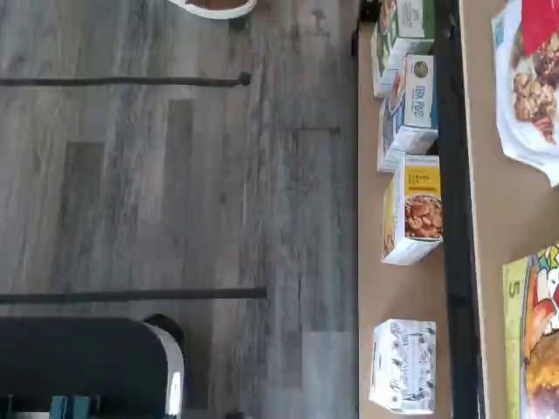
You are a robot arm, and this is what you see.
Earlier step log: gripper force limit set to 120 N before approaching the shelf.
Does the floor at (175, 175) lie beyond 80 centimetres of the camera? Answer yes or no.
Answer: yes
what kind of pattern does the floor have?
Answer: It has a grey wood-plank pattern with visible grain.
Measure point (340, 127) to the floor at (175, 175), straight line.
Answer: It's about 35.7 centimetres.
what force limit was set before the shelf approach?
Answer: 120 N
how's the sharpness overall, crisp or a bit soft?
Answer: a bit soft
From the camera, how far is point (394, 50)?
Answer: About 89.0 centimetres from the camera.
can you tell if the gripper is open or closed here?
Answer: can't tell from this view
